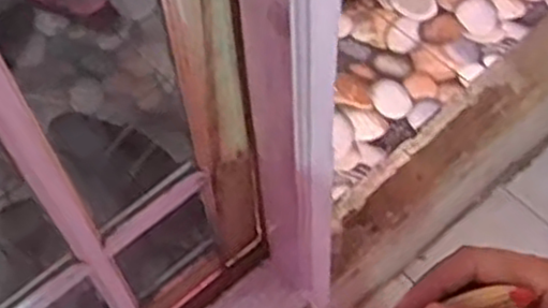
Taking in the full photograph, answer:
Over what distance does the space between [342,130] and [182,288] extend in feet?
1.552

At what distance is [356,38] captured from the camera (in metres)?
1.501

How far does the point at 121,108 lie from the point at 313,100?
34.09 inches

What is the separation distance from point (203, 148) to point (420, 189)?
0.643 m

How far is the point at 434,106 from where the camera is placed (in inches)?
55.39

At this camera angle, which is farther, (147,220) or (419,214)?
(419,214)

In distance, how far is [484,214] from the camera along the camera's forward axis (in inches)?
65.93

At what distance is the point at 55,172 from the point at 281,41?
0.723 feet

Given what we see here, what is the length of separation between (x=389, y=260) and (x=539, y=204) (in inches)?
17.48

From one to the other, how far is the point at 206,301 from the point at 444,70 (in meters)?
0.684

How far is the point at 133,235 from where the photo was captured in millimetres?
820

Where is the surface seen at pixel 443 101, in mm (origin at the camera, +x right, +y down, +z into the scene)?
(314, -98, 1412)

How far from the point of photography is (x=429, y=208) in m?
1.385

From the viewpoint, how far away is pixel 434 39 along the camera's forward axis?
1469mm

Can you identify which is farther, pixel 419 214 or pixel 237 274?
pixel 419 214

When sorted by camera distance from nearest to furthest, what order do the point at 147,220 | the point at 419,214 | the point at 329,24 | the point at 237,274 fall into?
the point at 329,24 < the point at 147,220 < the point at 237,274 < the point at 419,214

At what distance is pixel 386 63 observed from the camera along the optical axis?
144.0 cm

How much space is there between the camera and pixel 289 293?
1.026m

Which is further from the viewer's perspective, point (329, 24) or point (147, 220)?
point (147, 220)

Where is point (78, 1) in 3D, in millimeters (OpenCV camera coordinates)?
(-396, -309, 1534)

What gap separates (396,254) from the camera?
1.418 m

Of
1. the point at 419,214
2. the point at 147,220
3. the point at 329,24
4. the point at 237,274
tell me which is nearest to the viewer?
the point at 329,24

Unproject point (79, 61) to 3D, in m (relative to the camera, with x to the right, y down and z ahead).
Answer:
(-0.380, -0.181, 1.487)
